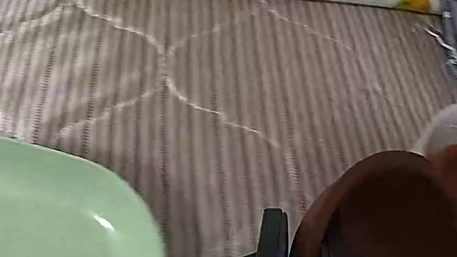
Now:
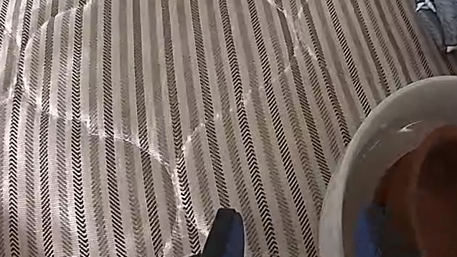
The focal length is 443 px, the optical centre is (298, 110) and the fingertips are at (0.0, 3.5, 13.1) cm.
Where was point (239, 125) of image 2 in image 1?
[332, 130]
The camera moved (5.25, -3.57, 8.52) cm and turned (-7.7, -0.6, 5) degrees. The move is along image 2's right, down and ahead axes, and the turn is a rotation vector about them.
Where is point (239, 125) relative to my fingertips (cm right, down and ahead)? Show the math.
In image 1: (332, 130)
Lens distortion: small
Without the rotation = (332, 130) rotated by (7.7, 0.6, -5) degrees = (336, 67)
Shift in x = 336 - 239 = 97 px
Pixels from centre = 336 - 298 = 38 px
Depth = (focal length * move right - pixels from centre * move ahead) / shift = (443 * 5.25 - 38 * 8.52) / 97 = (2325.75 - 323.76) / 97 = 2001.99 / 97 = 20.6 cm
Right of the camera = (x - centre x) * depth / focal length = (239 - 298) * 20.6 / 443 = -2.7 cm
Down from the camera = (y - centre y) * depth / focal length = (125 - 110) * 20.6 / 443 = 0.7 cm
Offset = (right, down, depth) - fingertips = (-2.7, 0.7, 20.6) - (0.0, 3.5, 13.1) = (-2.7, -2.8, 7.5) cm
Between the fingers? no
